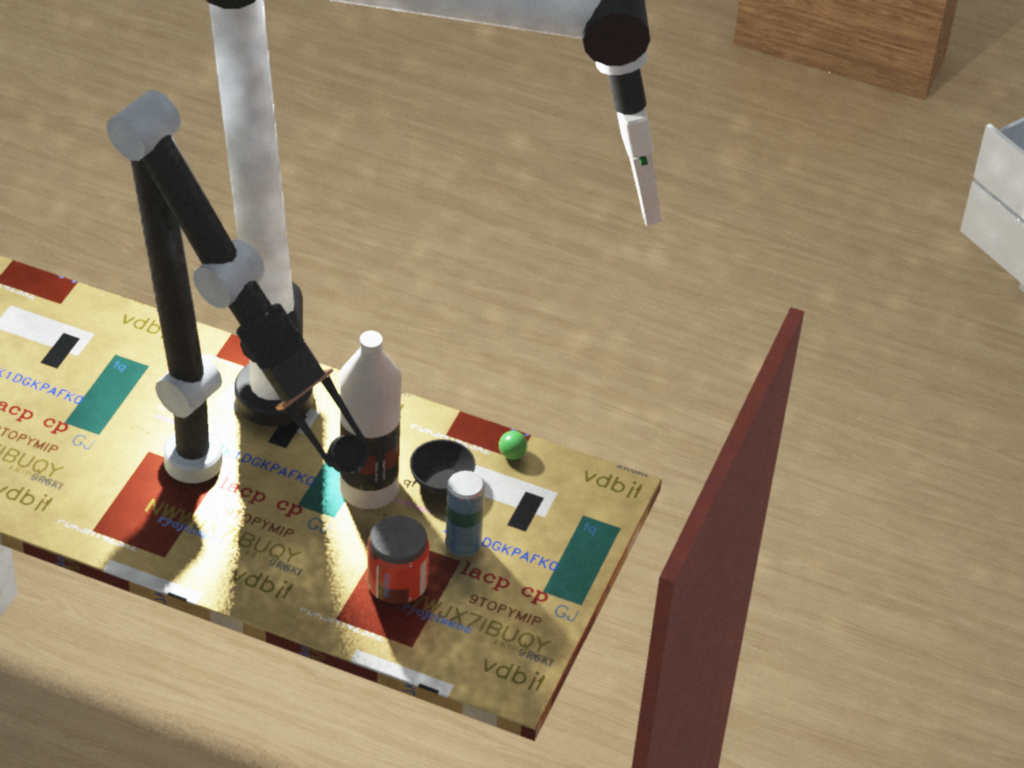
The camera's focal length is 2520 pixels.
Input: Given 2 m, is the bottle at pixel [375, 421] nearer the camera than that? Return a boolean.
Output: False
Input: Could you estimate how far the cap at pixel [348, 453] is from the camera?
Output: Approx. 3.48 m
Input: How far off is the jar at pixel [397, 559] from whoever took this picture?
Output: Approx. 3.51 m
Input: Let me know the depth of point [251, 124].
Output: Approx. 3.40 m
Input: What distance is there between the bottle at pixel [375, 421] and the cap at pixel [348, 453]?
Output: Approx. 0.10 m
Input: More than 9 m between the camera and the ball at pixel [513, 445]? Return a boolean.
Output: False
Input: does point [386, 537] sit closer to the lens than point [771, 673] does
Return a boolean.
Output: True
